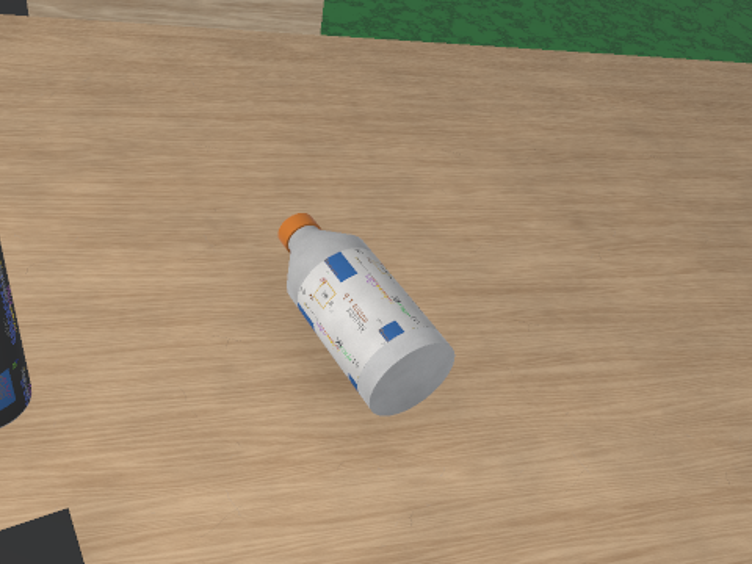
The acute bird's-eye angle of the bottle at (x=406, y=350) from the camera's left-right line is 58 deg.
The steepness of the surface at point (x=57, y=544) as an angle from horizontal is 0 deg.
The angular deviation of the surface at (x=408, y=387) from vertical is 0 deg.
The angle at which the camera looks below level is 43 deg.
